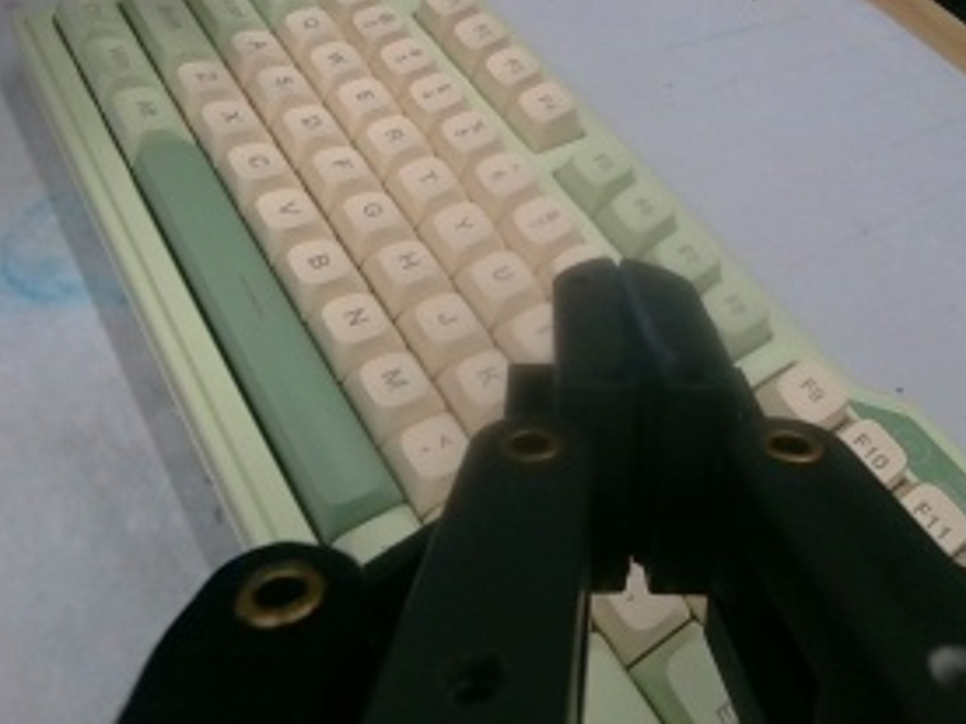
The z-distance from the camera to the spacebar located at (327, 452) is 16 cm.
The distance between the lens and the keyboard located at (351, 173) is 20 cm.
